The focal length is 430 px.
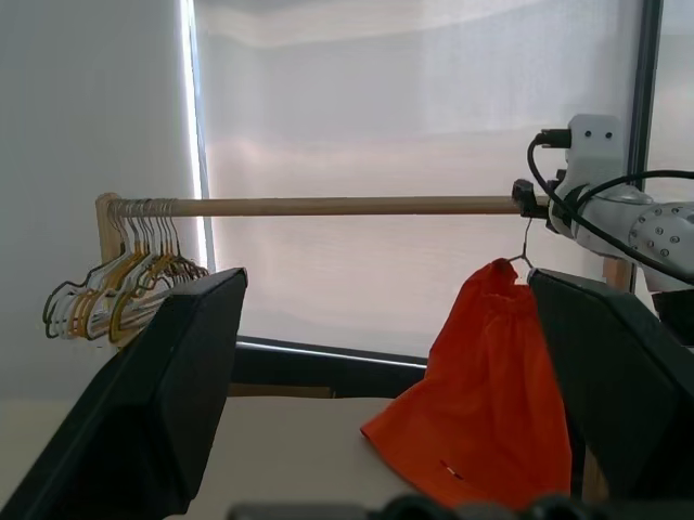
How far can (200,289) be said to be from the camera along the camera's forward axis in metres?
0.082

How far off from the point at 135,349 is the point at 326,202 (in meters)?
0.631

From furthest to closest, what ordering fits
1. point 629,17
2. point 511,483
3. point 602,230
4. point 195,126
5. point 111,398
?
1. point 195,126
2. point 629,17
3. point 511,483
4. point 602,230
5. point 111,398

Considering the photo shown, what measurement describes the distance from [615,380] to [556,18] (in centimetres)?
134.9

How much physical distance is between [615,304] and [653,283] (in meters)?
0.326

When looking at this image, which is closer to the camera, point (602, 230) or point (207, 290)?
point (207, 290)

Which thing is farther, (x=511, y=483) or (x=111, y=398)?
(x=511, y=483)

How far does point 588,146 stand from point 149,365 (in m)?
0.409

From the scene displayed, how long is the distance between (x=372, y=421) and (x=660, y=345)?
0.566 m

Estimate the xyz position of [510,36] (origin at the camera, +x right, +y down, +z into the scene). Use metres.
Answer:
(0.452, -0.624, 1.179)

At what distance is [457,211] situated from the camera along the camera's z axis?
645mm

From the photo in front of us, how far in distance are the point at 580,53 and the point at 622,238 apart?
41.04 inches

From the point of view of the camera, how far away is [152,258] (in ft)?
2.268

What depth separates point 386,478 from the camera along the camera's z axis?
525 mm

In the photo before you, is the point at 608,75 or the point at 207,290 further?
the point at 608,75

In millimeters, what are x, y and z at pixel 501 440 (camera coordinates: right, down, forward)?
(183, 215, 505)

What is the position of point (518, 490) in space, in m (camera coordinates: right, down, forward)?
(0.191, 0.258, 0.472)

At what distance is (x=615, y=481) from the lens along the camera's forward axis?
73 millimetres

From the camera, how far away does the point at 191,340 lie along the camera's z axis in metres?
0.072

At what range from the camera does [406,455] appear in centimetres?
54.6

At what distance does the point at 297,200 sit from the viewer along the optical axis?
0.681 meters

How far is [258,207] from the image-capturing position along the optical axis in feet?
2.190

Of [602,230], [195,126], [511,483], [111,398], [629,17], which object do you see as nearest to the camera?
[111,398]
